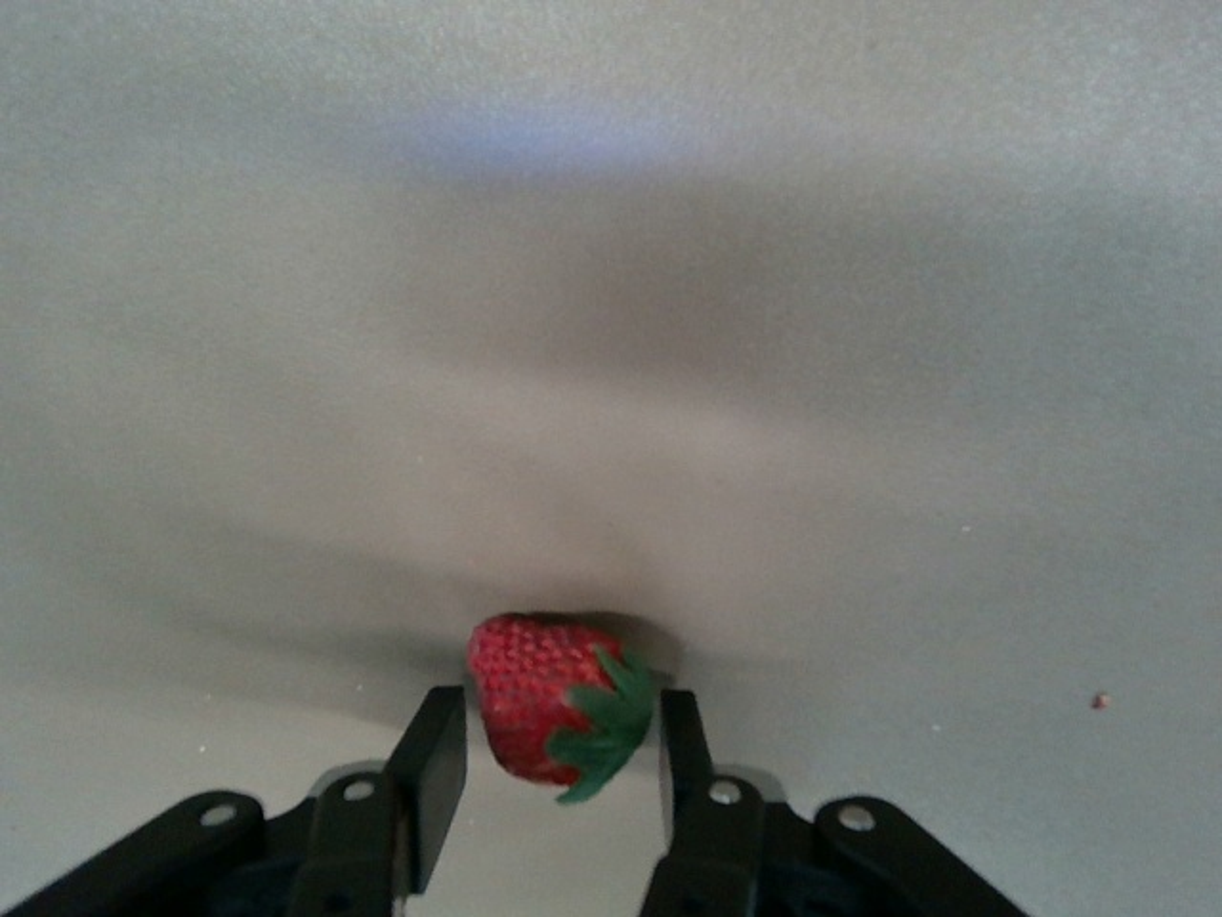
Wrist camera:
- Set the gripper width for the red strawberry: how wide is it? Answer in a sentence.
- The red strawberry is approximately 3.8 cm in width.
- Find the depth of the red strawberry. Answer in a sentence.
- Relative to the camera, the red strawberry sits at a depth of 13.4 cm.
